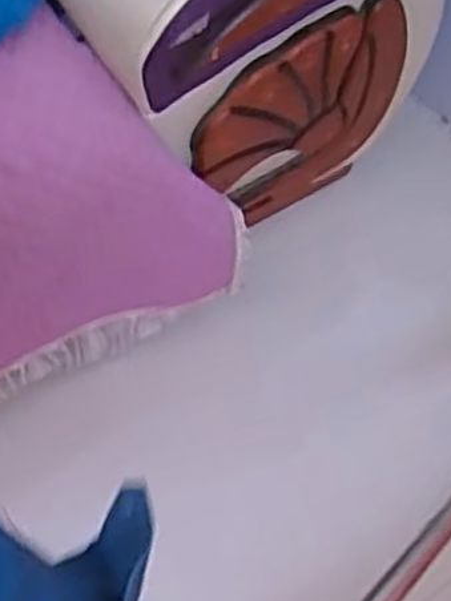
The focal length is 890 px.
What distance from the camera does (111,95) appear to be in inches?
37.76

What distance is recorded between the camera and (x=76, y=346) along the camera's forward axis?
1153 mm

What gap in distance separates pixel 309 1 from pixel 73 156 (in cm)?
29.5

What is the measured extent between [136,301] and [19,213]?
8.99 inches

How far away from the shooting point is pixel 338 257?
1430 millimetres

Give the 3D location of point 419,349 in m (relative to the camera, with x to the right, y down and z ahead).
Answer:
(0.278, 0.070, 1.262)

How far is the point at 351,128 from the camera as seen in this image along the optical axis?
118.5 cm

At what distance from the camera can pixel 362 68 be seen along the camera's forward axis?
1.096 meters

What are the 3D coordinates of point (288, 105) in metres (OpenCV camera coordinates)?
(0.075, -0.229, 1.067)

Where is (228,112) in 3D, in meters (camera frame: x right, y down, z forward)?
(0.004, -0.211, 1.022)

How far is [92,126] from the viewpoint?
3.014ft

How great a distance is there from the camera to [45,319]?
1023 mm

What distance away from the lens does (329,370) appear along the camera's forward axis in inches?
51.79

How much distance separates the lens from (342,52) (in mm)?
1051
